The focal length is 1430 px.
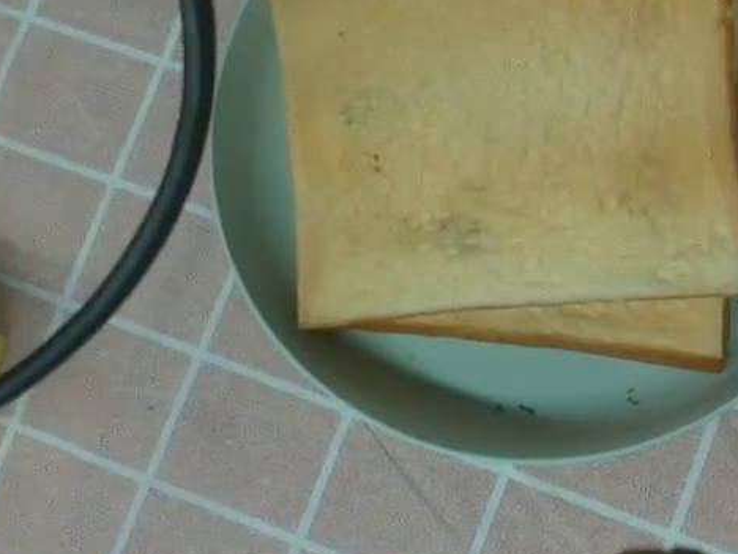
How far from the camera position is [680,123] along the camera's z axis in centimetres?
33.7

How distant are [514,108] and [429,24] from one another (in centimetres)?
3.0

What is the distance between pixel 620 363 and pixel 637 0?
10.6cm

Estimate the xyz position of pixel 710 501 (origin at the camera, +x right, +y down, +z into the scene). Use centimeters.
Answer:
(9.2, 6.0, 38.4)

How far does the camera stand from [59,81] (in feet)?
1.477

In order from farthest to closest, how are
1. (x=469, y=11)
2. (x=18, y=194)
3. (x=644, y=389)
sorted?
1. (x=18, y=194)
2. (x=644, y=389)
3. (x=469, y=11)

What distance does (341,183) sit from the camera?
1.217 feet

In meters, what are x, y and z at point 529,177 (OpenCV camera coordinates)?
(0.039, -0.024, 0.352)

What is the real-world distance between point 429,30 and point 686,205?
7.6 centimetres

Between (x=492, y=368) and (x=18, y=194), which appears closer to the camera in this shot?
(x=492, y=368)

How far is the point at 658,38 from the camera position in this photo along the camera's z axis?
33.6 centimetres

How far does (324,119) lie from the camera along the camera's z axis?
14.54 inches

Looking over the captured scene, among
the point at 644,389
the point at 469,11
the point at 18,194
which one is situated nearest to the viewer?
the point at 469,11

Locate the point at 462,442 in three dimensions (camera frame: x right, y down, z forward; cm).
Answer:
(2.5, 4.4, 38.2)

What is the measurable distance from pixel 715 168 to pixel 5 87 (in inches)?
9.09

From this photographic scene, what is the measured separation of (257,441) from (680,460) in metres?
0.120

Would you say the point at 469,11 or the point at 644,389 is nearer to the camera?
the point at 469,11

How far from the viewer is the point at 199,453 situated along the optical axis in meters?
0.417

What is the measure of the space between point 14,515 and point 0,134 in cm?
11.9

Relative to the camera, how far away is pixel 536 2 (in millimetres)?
344

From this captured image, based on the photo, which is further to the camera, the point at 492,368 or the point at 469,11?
the point at 492,368

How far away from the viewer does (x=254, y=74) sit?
16.55 inches

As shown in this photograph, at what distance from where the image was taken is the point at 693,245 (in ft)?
1.118
